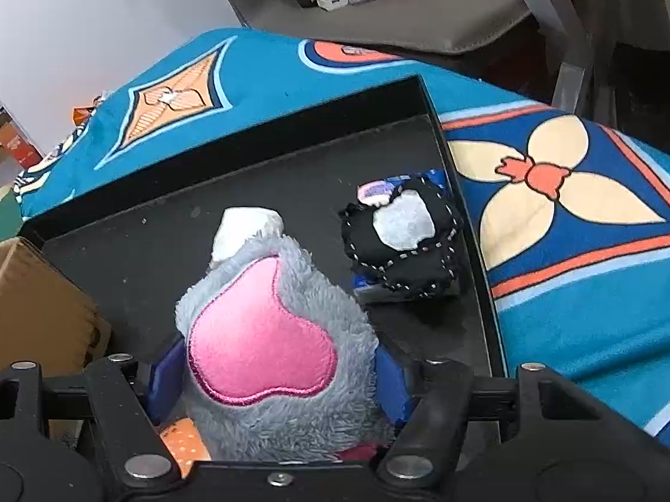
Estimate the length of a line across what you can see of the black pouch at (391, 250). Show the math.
True size: about 5.4 cm
Opposite edges: (352, 267), (458, 223)
Apparent size = sqrt((458 - 352)^2 + (267 - 223)^2) = 115 px
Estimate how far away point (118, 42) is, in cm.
141.9
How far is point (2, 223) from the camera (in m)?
0.542
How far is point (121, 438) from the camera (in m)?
0.062
